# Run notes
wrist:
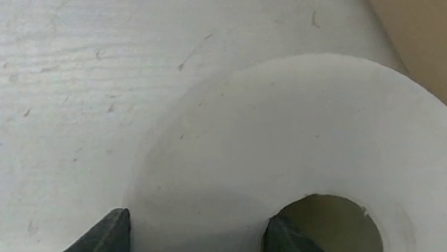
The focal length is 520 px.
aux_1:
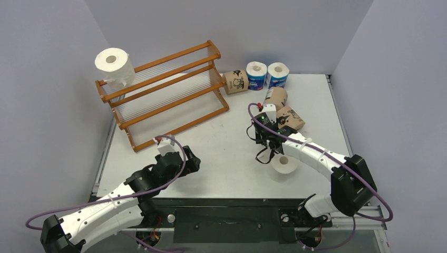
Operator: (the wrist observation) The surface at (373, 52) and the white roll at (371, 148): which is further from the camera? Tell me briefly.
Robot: Farther: the surface at (373, 52)
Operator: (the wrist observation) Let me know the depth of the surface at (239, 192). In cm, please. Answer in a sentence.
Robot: Its depth is about 13.7 cm.
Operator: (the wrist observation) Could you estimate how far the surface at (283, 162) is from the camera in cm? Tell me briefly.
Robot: About 13.7 cm from the camera.
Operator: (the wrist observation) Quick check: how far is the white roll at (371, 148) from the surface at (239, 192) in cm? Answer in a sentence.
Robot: They're about 3.7 cm apart.
